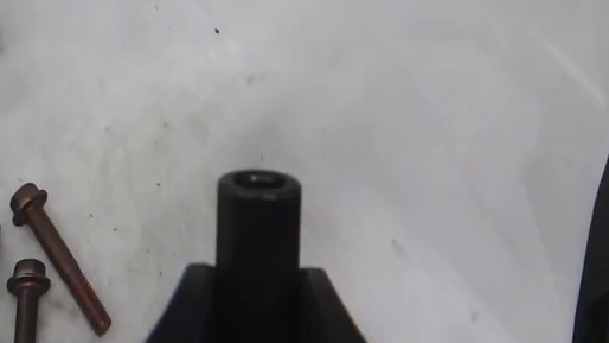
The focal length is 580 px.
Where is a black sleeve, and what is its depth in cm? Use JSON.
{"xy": [256, 234], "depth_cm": 10.3}
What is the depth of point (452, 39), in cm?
49.5
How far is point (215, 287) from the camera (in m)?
0.107
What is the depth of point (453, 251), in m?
0.361
